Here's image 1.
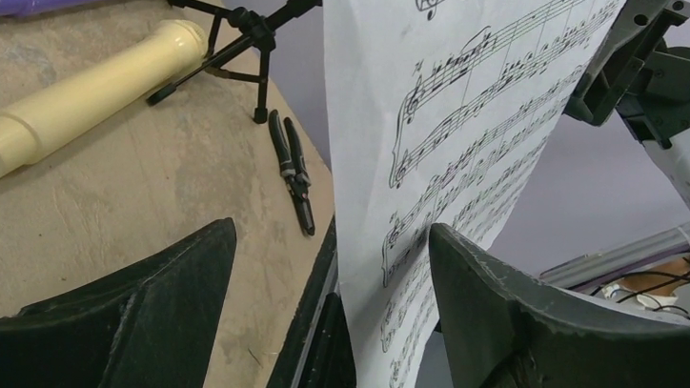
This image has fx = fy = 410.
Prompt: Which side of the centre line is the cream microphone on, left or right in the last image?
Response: Left

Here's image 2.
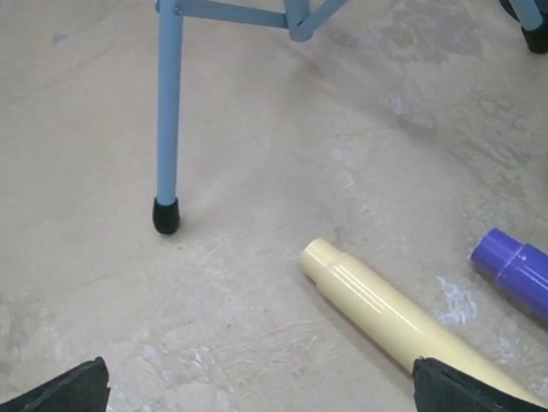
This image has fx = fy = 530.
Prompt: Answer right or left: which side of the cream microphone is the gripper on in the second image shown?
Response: Left

